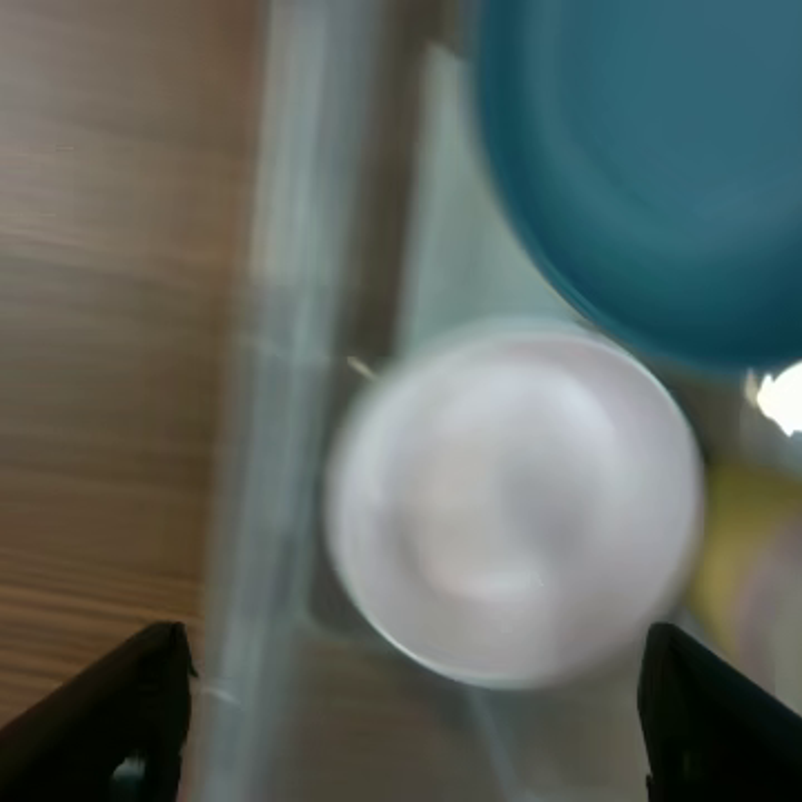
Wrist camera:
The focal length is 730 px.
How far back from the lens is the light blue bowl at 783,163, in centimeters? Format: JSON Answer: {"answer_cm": 26.1}
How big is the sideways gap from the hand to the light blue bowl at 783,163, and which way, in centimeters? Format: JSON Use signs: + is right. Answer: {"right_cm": 13.2}
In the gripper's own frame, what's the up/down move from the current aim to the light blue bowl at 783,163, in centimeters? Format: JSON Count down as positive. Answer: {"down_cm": -3.5}
